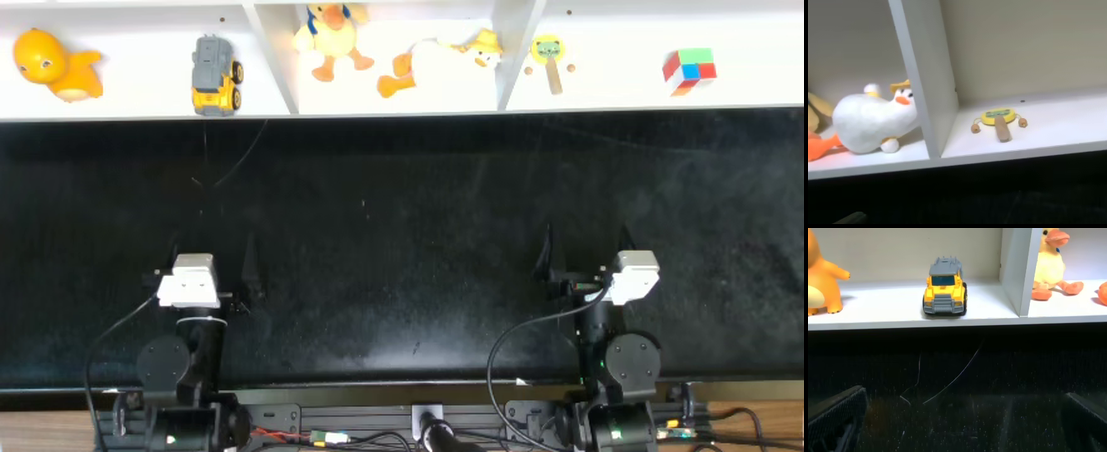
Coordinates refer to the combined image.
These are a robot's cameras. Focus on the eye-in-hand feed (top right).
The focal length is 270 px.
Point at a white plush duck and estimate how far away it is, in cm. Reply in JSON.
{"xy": [868, 121], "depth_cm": 32.3}
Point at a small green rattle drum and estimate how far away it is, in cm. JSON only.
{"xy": [999, 121], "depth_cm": 38.1}
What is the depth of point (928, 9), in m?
0.349
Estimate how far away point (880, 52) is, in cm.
42.5
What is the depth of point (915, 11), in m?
0.296
